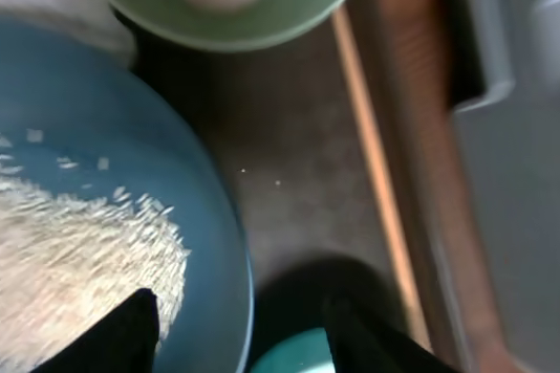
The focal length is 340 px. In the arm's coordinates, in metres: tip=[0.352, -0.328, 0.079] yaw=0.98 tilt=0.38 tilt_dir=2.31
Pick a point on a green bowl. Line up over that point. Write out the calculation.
Green bowl: pixel (253, 28)
Spot straight below the gripper: (221, 240)
Offset right in the picture ≈ 0.009 m
Offset up in the picture ≈ 0.090 m
Picture right, in the arm's axes = (cos(yaw), sin(yaw)) = (cos(0.98), sin(0.98)) = (0.557, 0.830)
Picture up, in the arm's axes = (-sin(yaw), cos(yaw)) = (-0.830, 0.557)
Move = offset right × picture right + offset up × picture up = 0.009 × (0.557, 0.830) + 0.090 × (-0.830, 0.557) = (-0.070, 0.058) m
Target = tip + move = (0.352, -0.328) + (-0.070, 0.058) = (0.282, -0.270) m
Length of the move = √((-0.070)² + 0.058²) = 0.091 m
Lined up before the move (within 0.02 m)? 0.091 ≥ 0.02, so no
